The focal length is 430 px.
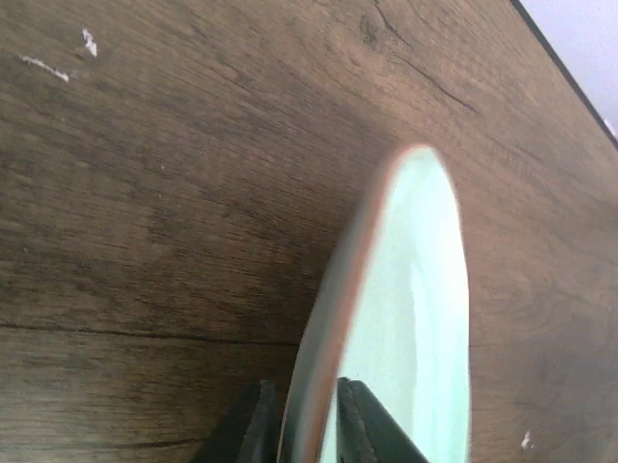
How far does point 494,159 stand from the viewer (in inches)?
10.72

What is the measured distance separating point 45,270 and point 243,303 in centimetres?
6.1

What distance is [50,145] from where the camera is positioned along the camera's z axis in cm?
10.8

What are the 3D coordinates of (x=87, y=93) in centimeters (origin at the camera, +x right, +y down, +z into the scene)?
(-5.8, -3.6, 11.4)

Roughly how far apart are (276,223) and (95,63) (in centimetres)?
7.4

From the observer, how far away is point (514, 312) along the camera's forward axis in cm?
29.5

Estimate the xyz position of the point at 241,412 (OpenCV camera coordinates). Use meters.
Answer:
(-0.012, 0.033, 0.076)

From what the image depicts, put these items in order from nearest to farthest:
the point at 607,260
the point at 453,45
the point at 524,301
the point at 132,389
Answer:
1. the point at 132,389
2. the point at 453,45
3. the point at 524,301
4. the point at 607,260

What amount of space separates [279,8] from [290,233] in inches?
3.18

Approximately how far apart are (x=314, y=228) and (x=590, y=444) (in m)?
0.435

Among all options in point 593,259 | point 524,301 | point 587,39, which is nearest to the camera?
point 524,301

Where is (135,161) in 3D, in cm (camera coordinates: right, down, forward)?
(-4.9, -2.0, 12.3)

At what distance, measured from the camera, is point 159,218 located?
0.127 metres

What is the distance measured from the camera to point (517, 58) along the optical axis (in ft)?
0.964

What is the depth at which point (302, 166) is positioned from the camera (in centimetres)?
16.5

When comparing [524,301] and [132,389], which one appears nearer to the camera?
[132,389]

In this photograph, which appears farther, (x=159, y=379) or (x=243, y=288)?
(x=243, y=288)

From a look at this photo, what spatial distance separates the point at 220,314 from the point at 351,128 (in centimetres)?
9.4

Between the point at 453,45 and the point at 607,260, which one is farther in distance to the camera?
the point at 607,260

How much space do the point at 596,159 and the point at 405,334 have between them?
36.3 centimetres

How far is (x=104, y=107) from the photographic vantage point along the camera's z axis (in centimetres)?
11.7

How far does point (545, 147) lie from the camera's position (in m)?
0.329

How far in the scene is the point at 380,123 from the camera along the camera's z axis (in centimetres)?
19.6
